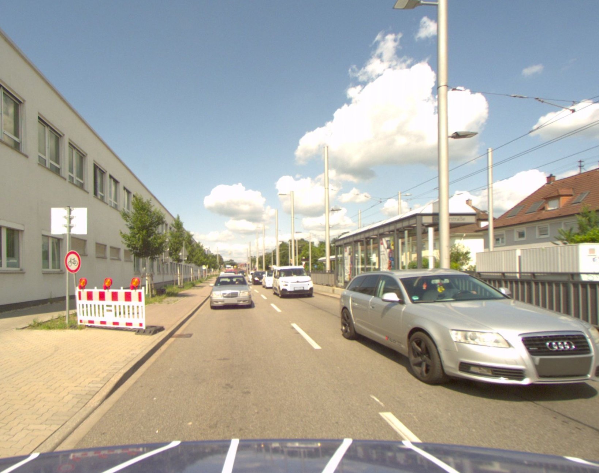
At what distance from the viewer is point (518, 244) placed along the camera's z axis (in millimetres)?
42242

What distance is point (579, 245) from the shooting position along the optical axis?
98.4 ft

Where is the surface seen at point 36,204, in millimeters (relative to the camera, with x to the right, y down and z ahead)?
(-11018, -1398, 12329)

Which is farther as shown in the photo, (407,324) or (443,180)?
(443,180)

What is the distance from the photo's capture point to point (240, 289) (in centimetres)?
1418

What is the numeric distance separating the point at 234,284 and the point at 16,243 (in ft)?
30.9

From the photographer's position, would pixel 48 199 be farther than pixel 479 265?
Yes

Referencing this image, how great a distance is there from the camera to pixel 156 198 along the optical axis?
1420 inches

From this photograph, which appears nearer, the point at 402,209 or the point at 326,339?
the point at 326,339

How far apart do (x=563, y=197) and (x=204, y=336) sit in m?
42.1

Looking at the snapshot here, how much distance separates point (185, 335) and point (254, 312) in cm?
478

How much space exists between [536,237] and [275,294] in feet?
105

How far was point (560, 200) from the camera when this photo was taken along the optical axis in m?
39.4

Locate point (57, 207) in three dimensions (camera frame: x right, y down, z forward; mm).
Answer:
(-11384, -1450, 13986)

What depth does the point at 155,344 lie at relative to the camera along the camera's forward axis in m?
6.75

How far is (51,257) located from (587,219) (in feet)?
124

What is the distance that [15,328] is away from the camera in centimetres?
771

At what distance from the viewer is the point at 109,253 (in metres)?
20.5

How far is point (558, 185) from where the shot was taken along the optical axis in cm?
4336

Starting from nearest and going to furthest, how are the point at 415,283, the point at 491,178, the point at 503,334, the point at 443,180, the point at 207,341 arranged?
the point at 503,334 < the point at 415,283 < the point at 207,341 < the point at 443,180 < the point at 491,178

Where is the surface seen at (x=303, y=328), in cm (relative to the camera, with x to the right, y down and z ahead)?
(3, 262, 942)

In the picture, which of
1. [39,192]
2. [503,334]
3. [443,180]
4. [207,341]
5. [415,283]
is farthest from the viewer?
[39,192]

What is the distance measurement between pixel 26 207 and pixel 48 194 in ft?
6.20
